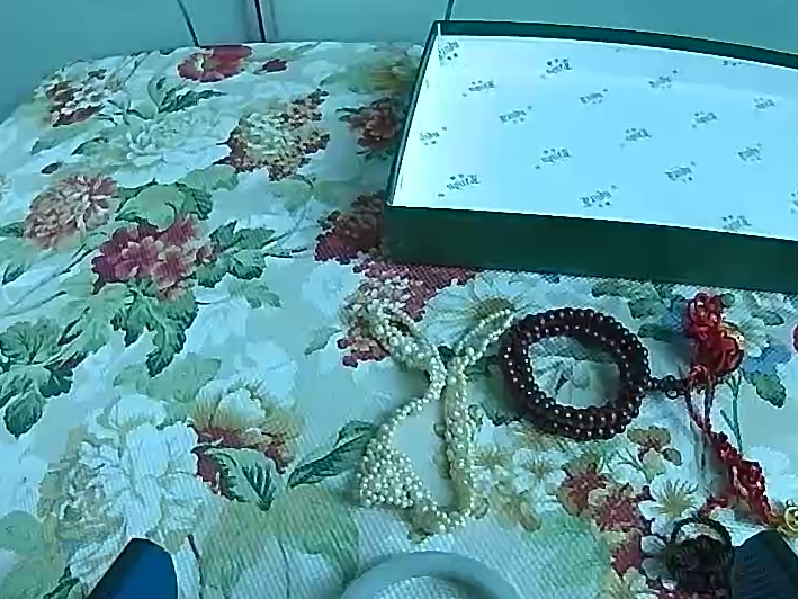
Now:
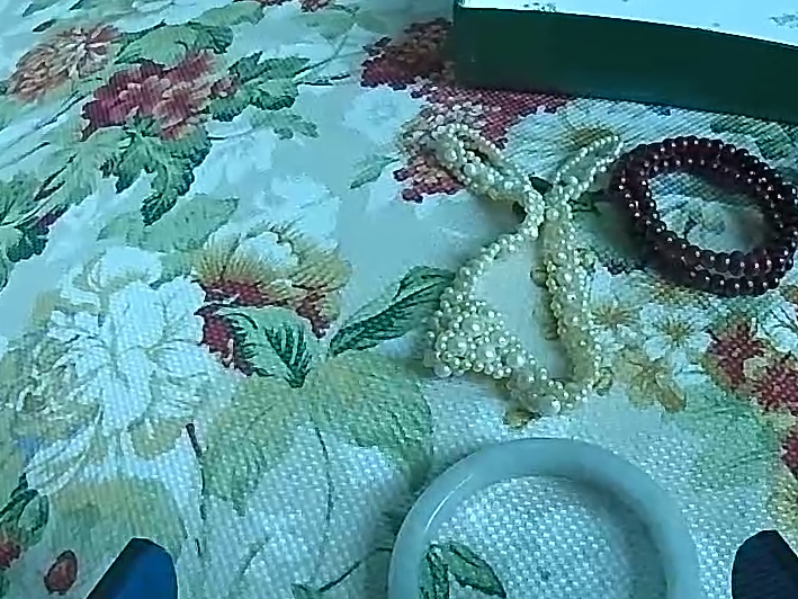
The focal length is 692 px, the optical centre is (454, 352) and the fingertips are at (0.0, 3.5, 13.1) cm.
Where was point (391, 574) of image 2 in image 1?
out of view
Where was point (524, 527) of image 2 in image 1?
out of view
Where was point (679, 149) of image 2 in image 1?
[557, 319]
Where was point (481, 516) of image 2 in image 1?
out of view
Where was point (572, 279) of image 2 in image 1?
[462, 432]
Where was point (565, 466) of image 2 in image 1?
[448, 571]
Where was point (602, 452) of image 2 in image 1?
[474, 561]
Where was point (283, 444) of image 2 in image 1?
[256, 551]
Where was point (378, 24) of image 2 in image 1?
[331, 196]
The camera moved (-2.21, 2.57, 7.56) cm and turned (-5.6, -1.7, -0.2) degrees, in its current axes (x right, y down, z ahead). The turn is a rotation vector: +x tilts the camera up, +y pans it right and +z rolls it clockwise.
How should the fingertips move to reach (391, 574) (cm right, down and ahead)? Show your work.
Match in image 1: out of view, so can't triangulate
Depth ≈ 15.1 cm
Right of the camera ≈ -1.4 cm
Down from the camera ≈ 5.0 cm
From the fingertips = (right, down, depth) − fingertips = (-1.4, 5.0, 15.1) − (0.0, 3.5, 13.1) = (-1.4, 1.5, 2.0) cm
Between the fingers? no
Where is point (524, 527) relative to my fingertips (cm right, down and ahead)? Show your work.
Match in image 1: out of view, so can't triangulate
Depth ≈ 15.8 cm
Right of the camera = (x − centre x) × depth ÷ focal length = (524 − 454) × 15.8 ÷ 692 = 1.6 cm
Down from the camera = (y − centre y) × depth ÷ focal length = (527 − 352) × 15.8 ÷ 692 = 4.0 cm
From the fingertips = (right, down, depth) − fingertips = (1.6, 4.0, 15.8) − (0.0, 3.5, 13.1) = (1.6, 0.5, 2.7) cm
Between the fingers? no
